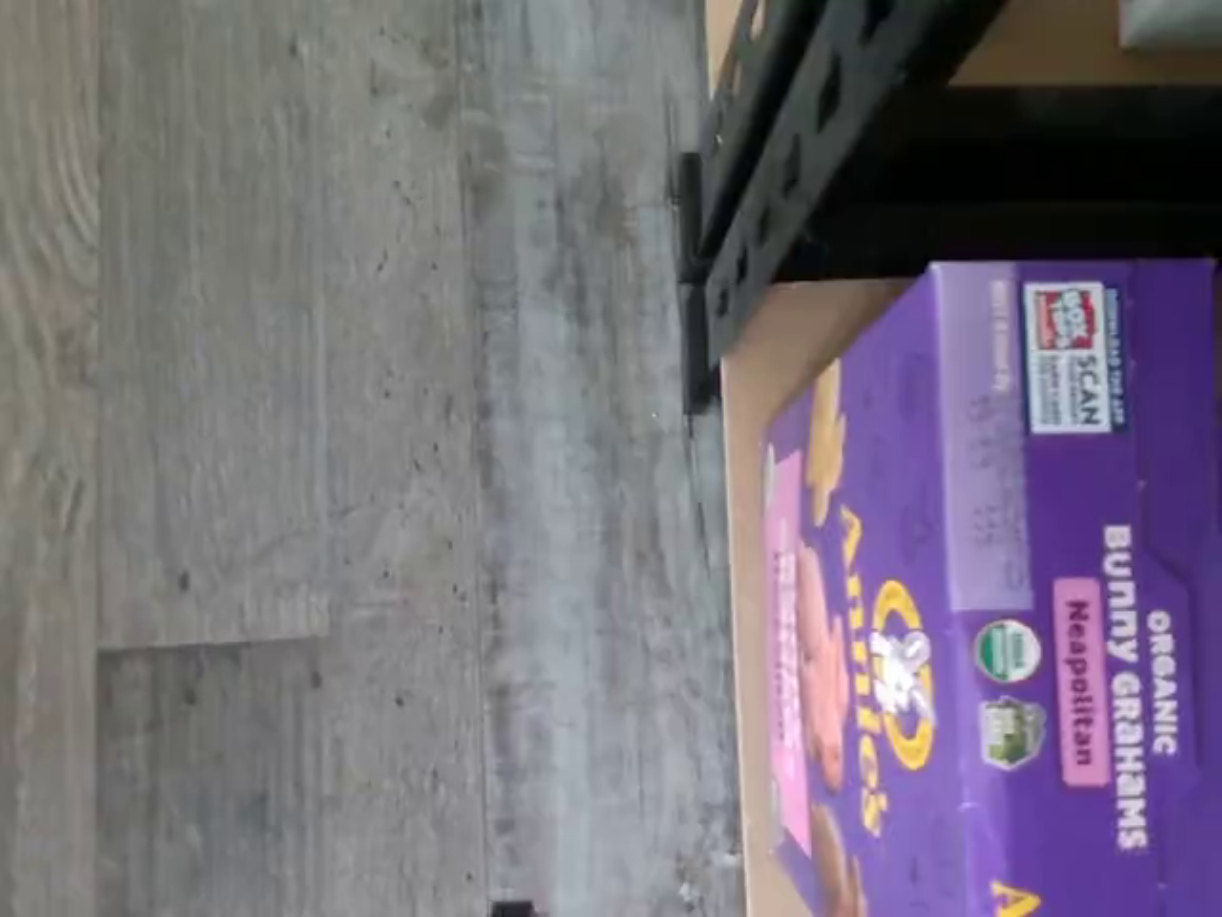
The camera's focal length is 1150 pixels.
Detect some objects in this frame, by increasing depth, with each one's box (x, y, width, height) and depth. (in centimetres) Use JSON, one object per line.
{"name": "purple cracker box", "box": [766, 262, 456, 655], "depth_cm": 18.3}
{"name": "black metal shelf", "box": [676, 0, 546, 411], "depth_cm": 22.3}

